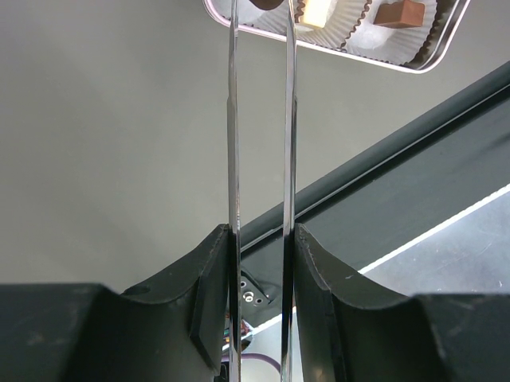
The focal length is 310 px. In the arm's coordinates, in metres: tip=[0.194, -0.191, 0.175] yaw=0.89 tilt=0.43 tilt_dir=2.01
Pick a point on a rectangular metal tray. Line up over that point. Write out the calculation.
Rectangular metal tray: pixel (449, 16)
Spot straight below the gripper: (229, 134)
Gap right in the image: about 0.164 m
Gap up in the image: about 0.093 m
Image right, in the arm's axes = (cos(yaw), sin(yaw)) = (cos(0.89), sin(0.89)) = (0.629, 0.777)
Image up, in the arm's axes = (-sin(yaw), cos(yaw)) = (-0.777, 0.629)
Move = gap right * image right + gap up * image up = 0.164 * (0.629, 0.777) + 0.093 * (-0.777, 0.629) = (0.031, 0.186) m
Target = tip + move = (0.194, -0.191) + (0.031, 0.186) = (0.225, -0.005) m
Length of the move = sqrt(0.031^2 + 0.186^2) = 0.189 m
Lined up to begin with (within 0.02 m)? 0.189 >= 0.02, so no
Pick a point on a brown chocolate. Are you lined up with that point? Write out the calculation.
Brown chocolate: pixel (406, 13)
Spot straight below the gripper: (229, 134)
Gap right in the image: about 0.134 m
Gap up in the image: about 0.095 m
Image right, in the arm's axes = (cos(yaw), sin(yaw)) = (cos(0.89), sin(0.89)) = (0.629, 0.777)
Image up, in the arm's axes = (-sin(yaw), cos(yaw)) = (-0.777, 0.629)
Move = gap right * image right + gap up * image up = 0.134 * (0.629, 0.777) + 0.095 * (-0.777, 0.629) = (0.010, 0.164) m
Target = tip + move = (0.194, -0.191) + (0.010, 0.164) = (0.204, -0.027) m
Length of the move = sqrt(0.010^2 + 0.164^2) = 0.164 m
Lined up (within 0.02 m)? 0.164 >= 0.02, so no
